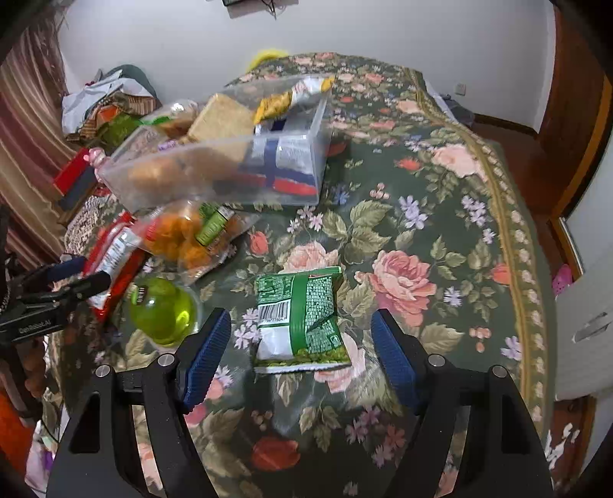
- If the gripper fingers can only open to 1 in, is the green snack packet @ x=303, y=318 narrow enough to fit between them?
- Nope
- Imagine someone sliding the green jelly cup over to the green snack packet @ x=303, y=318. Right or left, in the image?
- Right
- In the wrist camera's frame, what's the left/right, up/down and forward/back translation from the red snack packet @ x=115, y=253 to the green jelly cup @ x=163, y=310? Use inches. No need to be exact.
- 3 in to the right; 2 in down; 2 in back
